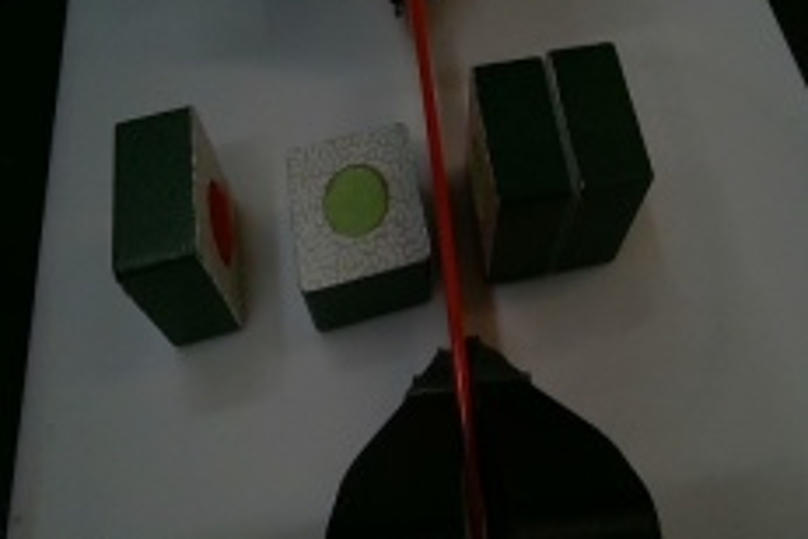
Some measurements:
Measure the width of the sushi roll from the image.
1. 0.063m
2. 0.032m
=> 2
Determine the distance from the sushi roll at (355, 215) to the white cutting board at (718, 502).
1. 0.110m
2. 0.062m
=> 1
What depth would a depth sensor at the camera report for the sushi roll?
1. 0.246m
2. 0.140m
3. 0.432m
=> 2
